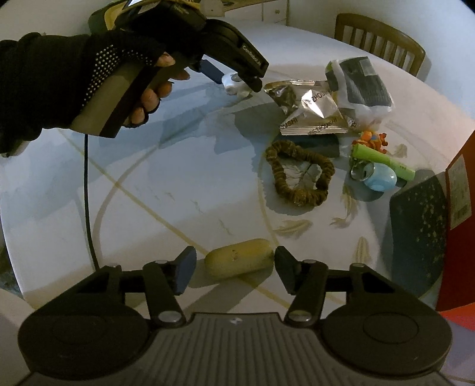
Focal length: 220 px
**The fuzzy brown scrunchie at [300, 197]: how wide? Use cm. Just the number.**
6.4

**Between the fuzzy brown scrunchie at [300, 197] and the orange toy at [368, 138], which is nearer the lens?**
fuzzy brown scrunchie

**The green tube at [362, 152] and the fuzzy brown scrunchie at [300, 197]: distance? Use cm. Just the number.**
9.1

